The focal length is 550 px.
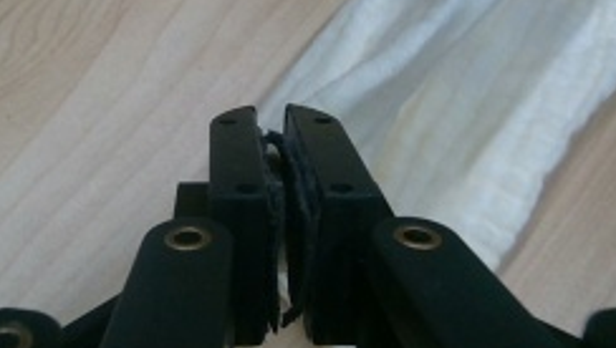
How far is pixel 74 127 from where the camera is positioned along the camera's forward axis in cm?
16.7

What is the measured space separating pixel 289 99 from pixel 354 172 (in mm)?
94

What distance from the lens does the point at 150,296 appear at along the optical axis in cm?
6.3

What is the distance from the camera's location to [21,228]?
5.97 inches

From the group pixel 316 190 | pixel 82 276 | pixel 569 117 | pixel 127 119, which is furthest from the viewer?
pixel 569 117

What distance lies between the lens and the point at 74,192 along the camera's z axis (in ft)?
0.518

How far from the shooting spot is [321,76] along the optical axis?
18.6 cm

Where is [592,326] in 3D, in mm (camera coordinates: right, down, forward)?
(32, 17, 67)

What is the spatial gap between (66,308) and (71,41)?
9.2cm

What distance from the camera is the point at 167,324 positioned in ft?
0.195

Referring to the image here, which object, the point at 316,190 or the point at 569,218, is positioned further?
the point at 569,218

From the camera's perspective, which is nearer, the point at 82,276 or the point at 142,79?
the point at 82,276

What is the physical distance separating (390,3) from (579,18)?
0.067 m

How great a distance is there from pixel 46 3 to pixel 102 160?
0.068 m

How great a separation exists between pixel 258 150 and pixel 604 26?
164 millimetres

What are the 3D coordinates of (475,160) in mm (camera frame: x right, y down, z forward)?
(51, -4, 180)

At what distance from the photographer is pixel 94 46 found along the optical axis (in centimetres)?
18.0

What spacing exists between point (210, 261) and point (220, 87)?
0.117 m

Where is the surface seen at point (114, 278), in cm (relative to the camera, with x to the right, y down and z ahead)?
(-5.5, 3.0, 15.0)

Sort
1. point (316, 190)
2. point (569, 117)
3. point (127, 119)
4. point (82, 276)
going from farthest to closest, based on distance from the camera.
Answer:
point (569, 117), point (127, 119), point (82, 276), point (316, 190)

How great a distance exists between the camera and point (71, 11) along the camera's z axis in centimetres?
18.5

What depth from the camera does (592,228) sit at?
175 mm

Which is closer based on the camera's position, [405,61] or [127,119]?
[127,119]
